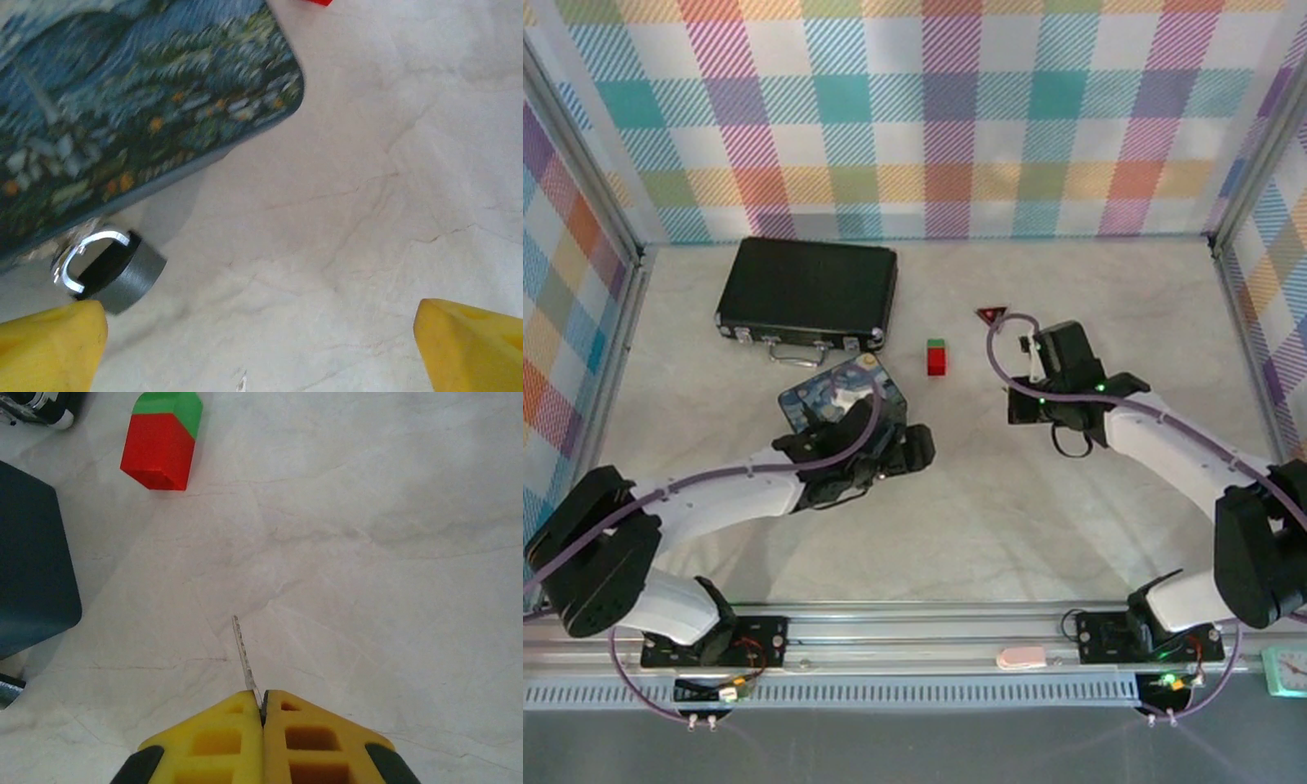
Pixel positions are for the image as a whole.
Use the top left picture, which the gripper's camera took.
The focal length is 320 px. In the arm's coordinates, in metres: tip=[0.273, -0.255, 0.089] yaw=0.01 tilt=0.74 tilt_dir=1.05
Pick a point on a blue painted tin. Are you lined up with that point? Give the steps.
Blue painted tin: pixel (139, 114)
Going straight down, the gripper lands at: (197, 292)
Error right in the picture ≈ -0.036 m
Error up in the picture ≈ 0.054 m
Picture right, in the arm's axes = (cos(yaw), sin(yaw)) = (cos(0.01), sin(0.01)) = (1.000, 0.010)
Picture up, in the arm's axes = (-sin(yaw), cos(yaw)) = (-0.010, 1.000)
Move = error right × picture right + error up × picture up = -0.036 × (1.000, 0.010) + 0.054 × (-0.010, 1.000) = (-0.037, 0.054) m
New position = tip + move = (0.273, -0.255) + (-0.037, 0.054) = (0.236, -0.201) m
Distance to move = √((-0.037)² + 0.054²) = 0.065 m
Lined up (within 0.02 m)? 0.065 ≥ 0.02, so no
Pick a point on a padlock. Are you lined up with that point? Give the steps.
Padlock: pixel (109, 264)
Going straight down, the gripper lands at: (197, 292)
Error right in the picture ≈ -0.040 m
Error up in the picture ≈ 0.014 m
Picture right, in the arm's axes = (cos(yaw), sin(yaw)) = (cos(0.01), sin(0.01)) = (1.000, 0.010)
Picture up, in the arm's axes = (-sin(yaw), cos(yaw)) = (-0.010, 1.000)
Move = error right × picture right + error up × picture up = -0.040 × (1.000, 0.010) + 0.014 × (-0.010, 1.000) = (-0.040, 0.014) m
New position = tip + move = (0.273, -0.255) + (-0.040, 0.014) = (0.233, -0.241) m
Distance to move = √((-0.040)² + 0.014²) = 0.042 m
Lined up (within 0.02 m)? 0.042 ≥ 0.02, so no
